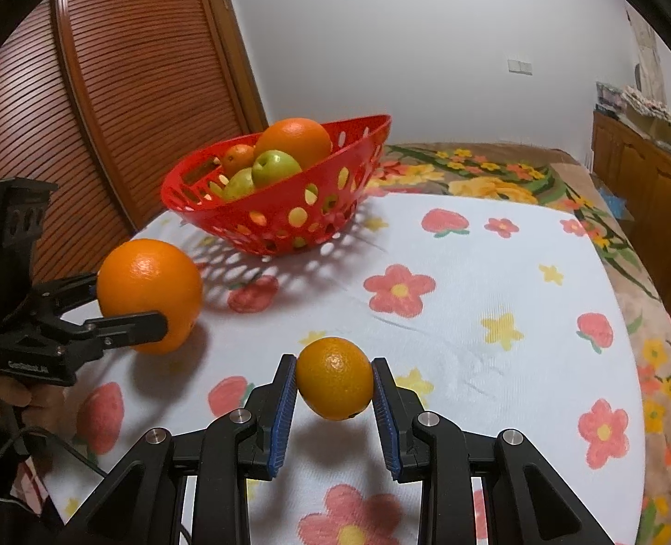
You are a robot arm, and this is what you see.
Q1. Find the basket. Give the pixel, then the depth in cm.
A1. [285, 222], 21.2 centimeters

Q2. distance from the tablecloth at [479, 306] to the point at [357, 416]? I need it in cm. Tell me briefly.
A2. Estimated: 11.3 centimeters.

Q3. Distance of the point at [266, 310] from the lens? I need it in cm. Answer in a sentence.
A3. I'd estimate 22.2 centimeters.

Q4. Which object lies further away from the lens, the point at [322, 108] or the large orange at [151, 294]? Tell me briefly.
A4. Probably the point at [322, 108].

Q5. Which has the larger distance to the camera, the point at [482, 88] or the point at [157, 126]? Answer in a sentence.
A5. The point at [482, 88] is more distant.

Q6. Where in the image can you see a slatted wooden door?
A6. [123, 102]

